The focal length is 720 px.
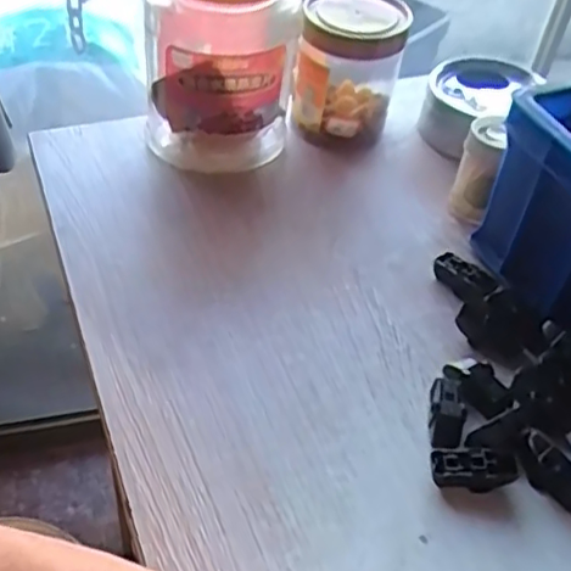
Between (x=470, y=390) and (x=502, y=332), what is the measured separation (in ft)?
0.194

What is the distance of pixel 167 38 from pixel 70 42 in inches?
27.14

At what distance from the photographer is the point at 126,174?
1.987 ft

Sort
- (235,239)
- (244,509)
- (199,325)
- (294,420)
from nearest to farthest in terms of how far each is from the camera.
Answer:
(244,509) → (294,420) → (199,325) → (235,239)

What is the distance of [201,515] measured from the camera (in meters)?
0.386

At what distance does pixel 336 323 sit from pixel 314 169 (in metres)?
0.178

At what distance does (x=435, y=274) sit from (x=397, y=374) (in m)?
0.102

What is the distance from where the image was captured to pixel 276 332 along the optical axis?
48.5cm

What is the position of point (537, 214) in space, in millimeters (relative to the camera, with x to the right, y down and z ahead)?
(162, -45, 479)

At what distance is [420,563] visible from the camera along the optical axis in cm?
38.1

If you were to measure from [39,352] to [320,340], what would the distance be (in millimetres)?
860

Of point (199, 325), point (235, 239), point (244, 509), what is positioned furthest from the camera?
point (235, 239)

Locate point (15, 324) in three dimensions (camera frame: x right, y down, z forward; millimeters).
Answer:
(-490, 70, 1269)

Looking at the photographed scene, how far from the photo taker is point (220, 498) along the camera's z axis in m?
0.393

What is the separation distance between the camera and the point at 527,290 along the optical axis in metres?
0.499

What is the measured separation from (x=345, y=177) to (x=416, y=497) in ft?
0.989

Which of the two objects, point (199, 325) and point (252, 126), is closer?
point (199, 325)

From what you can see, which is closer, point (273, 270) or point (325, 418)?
point (325, 418)

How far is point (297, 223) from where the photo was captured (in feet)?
1.851

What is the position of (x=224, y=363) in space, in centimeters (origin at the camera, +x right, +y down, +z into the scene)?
(-4.0, 5.1, 46.3)

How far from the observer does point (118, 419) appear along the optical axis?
42.2 centimetres

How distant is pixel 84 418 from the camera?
1208mm
